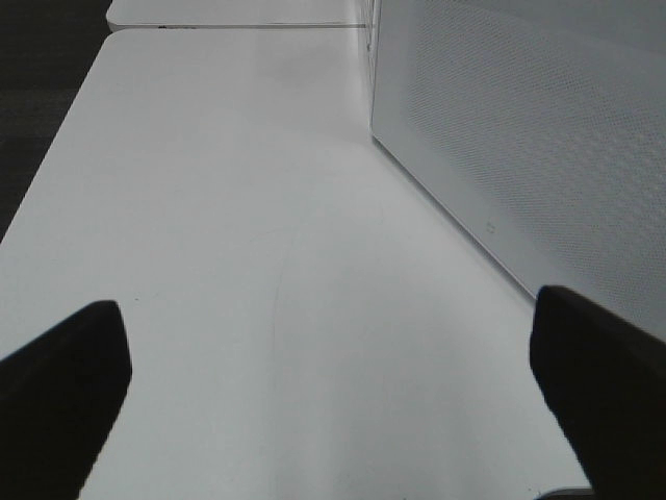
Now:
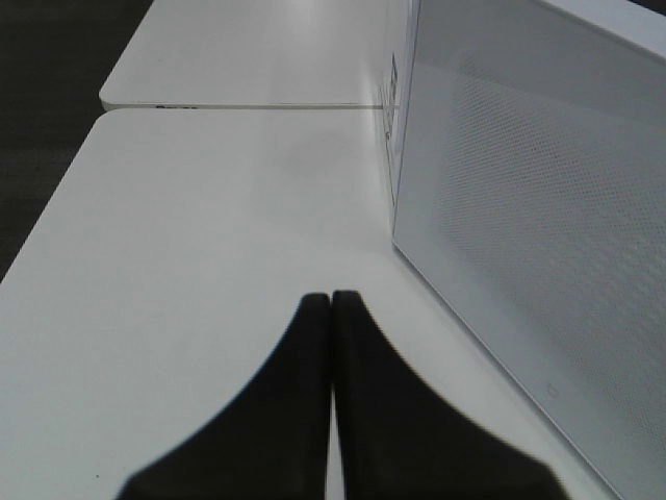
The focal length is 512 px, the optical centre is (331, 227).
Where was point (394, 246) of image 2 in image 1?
[373, 137]
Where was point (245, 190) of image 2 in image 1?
[243, 97]
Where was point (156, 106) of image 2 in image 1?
[158, 27]
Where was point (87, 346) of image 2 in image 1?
[119, 217]
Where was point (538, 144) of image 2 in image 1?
[475, 22]
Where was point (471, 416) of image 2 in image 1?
[429, 258]
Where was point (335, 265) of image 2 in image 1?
[322, 155]
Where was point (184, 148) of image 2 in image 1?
[187, 63]
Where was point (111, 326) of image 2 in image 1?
[137, 202]
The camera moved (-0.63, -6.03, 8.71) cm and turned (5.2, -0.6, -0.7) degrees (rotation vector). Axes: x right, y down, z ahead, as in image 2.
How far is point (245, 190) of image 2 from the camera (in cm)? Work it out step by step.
In image 1: (243, 97)
Lens distortion: small
Corrected for the turn = (243, 97) rotated by (-5.2, 0.6, 0.7) degrees = (251, 145)
Disparity in y = 145 - 190 = -45 px
Pixels from centre = 145 - 227 = -82 px
Depth = (focal length × move down - pixels from centre × move ahead) / disparity = (512 × (-6.03) - (-82) × 8.71) / (-45) = (-3087.36 - (-714.22)) / (-45) = -2373.14 / (-45) = 52.7 cm
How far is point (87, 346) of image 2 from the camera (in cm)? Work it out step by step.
In image 1: (119, 217)
Lens distortion: small
Corrected for the turn = (119, 217) rotated by (-5.2, 0.6, 0.7) degrees = (125, 261)
Disparity in y = 261 - 346 = -85 px
Pixels from centre = 261 - 227 = 34 px
Depth = (focal length × move down - pixels from centre × move ahead) / disparity = (512 × (-6.03) - 34 × 8.71) / (-85) = (-3087.36 - 296.14) / (-85) = -3383.5 / (-85) = 39.8 cm
